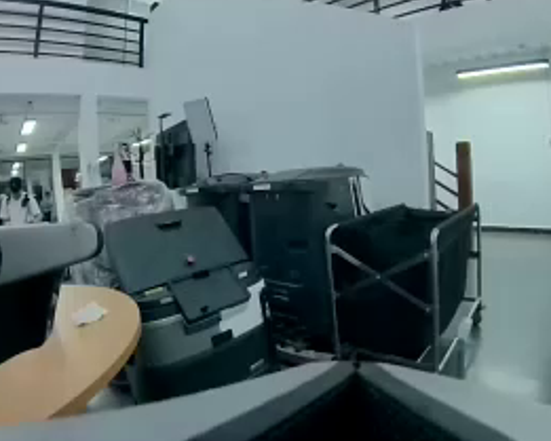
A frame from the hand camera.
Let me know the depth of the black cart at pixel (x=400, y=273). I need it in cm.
The black cart at pixel (x=400, y=273) sits about 118.7cm away.

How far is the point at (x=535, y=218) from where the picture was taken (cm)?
Close to 336.9cm.

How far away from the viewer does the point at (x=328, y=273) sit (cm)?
About 141.9cm from the camera.

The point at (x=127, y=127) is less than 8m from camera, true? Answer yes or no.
Yes.

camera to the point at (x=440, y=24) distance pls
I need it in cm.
Roughly 286.1cm from the viewpoint.

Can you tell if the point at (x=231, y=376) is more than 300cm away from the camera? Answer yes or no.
No.

